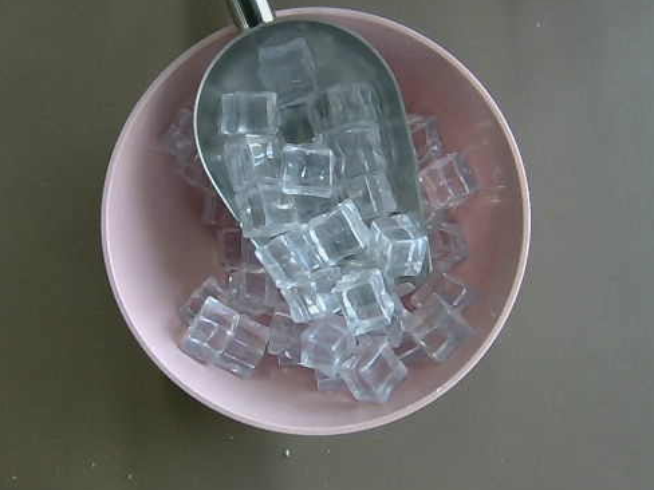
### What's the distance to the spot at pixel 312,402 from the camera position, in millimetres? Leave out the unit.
313

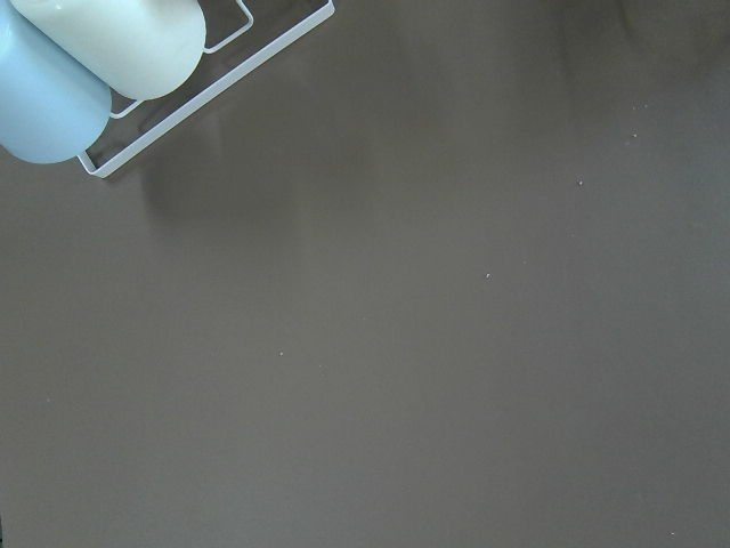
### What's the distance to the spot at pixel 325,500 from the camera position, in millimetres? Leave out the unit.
391

